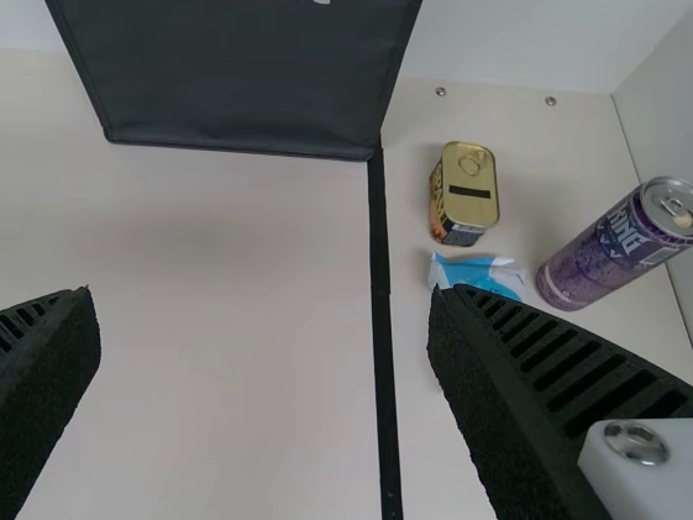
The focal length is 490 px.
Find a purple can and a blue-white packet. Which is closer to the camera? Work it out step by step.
Purple can: at (647, 226), depth ≈ 35.3 cm
Blue-white packet: at (493, 274), depth ≈ 43.6 cm
Comparison: 35.3 < 43.6
Answer: purple can
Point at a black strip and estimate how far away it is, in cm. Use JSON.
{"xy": [378, 222], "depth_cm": 50.7}
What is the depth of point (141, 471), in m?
0.39
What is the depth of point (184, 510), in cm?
38.0
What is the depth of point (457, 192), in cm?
47.2
